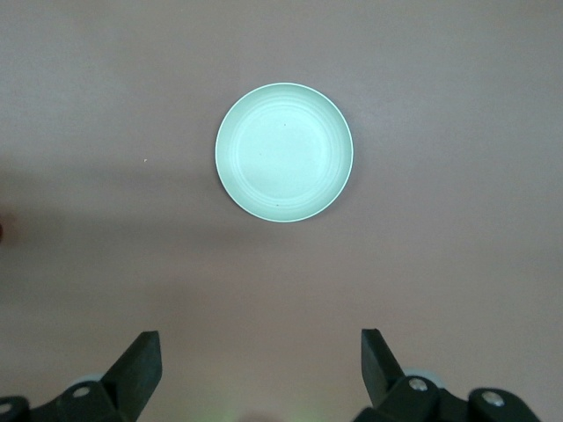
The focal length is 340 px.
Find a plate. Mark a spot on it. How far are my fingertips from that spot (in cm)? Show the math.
Where the fingertips would meet: pixel (261, 336), depth ≈ 16.4 cm
Plate: pixel (284, 149), depth ≈ 58.2 cm
Ahead = object depth − fingertip depth = 58.2 − 16.4 = 41.8 cm
Right of the fingertips ≈ 1.2 cm
Down from the fingertips ≈ -16.6 cm
Distance = √(ahead² + right² + down²) = √(41.8² + 1.2² + (-16.6)²) = 45.0 cm
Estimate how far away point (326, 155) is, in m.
0.583
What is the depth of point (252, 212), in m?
0.586
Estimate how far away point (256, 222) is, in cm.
61.0
